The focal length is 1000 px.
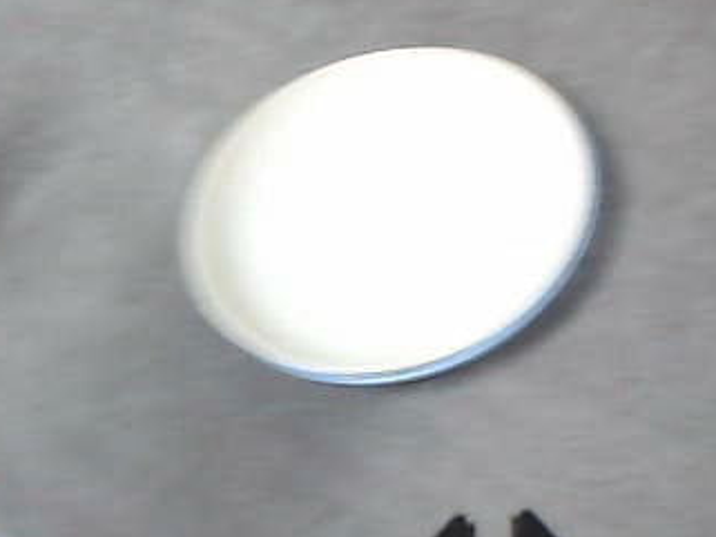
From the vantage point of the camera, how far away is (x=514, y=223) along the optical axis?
502 millimetres

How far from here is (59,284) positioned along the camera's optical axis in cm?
59.2

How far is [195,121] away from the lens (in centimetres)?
63.2

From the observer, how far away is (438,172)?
21.09 inches

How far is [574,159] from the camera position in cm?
50.4

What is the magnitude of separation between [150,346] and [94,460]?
65mm

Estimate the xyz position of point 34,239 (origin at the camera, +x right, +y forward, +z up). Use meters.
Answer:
(-0.185, 0.616, 0.016)

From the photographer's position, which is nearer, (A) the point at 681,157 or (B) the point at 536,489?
(B) the point at 536,489

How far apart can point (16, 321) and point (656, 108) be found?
0.369 m

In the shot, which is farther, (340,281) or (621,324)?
(340,281)

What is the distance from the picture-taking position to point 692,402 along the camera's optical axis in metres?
0.430

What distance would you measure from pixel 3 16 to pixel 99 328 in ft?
0.961

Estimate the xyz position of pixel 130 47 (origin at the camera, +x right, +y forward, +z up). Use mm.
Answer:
(-145, 686, 143)

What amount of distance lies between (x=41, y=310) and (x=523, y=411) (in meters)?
0.284

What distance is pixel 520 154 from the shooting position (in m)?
0.520

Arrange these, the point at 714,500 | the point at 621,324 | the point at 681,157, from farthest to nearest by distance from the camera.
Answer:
the point at 681,157, the point at 621,324, the point at 714,500

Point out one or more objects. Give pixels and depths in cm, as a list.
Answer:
- white plate [389, 212]: 53.2 cm

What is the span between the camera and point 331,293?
1.688ft
